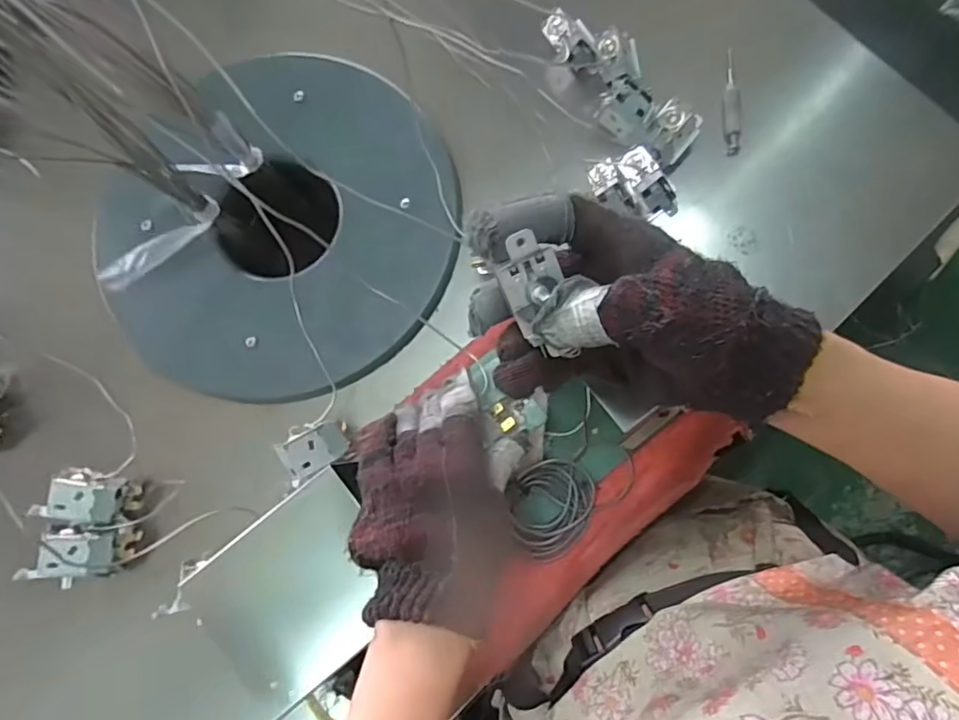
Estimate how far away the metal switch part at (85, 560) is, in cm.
45.9
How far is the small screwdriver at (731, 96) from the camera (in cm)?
53.0
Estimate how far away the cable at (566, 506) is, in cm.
46.1
